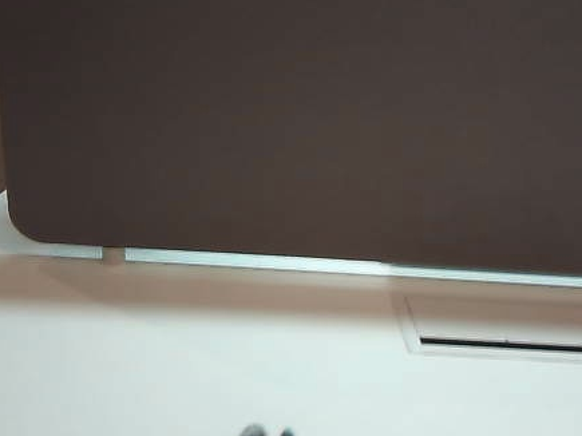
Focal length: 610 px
(1) Which has more distance from the camera: the surface at (253, 72) or the surface at (64, 420)?
Solution: As for the surface at (64, 420) and the surface at (253, 72), the farther away is the surface at (253, 72).
(2) Is the separation between the surface at (537, 127) and the camera under 300 millimetres? Reply YES or NO.
Solution: NO
(3) For this image, determine the depth of the surface at (339, 19). Use mm.
Solution: Judging by eye, the surface at (339, 19) is 572 millimetres from the camera.
(4) what's the real distance the surface at (468, 301) to the surface at (537, 127)
Use mm.
Solution: The Euclidean distance from the surface at (468, 301) to the surface at (537, 127) measures 197 millimetres.
(5) Find the distance between the surface at (468, 301) and the camera. Use mm.
Solution: Along the camera's viewing axis, the surface at (468, 301) is 651 millimetres out.
(6) How far would I have to move to get from the surface at (253, 72) to the surface at (186, 236) in a straight line, in mm?
Solution: Taking depth into account, the surface at (253, 72) and the surface at (186, 236) are 197 millimetres apart.
(7) depth from camera for the surface at (186, 236)
Use mm.
Solution: The surface at (186, 236) lies at roughly 678 millimetres from the camera.
(8) How much distance lies between the surface at (339, 19) and the surface at (415, 79), point to point, in mm?
Solution: The surface at (339, 19) and the surface at (415, 79) sit about 95 millimetres from each other.
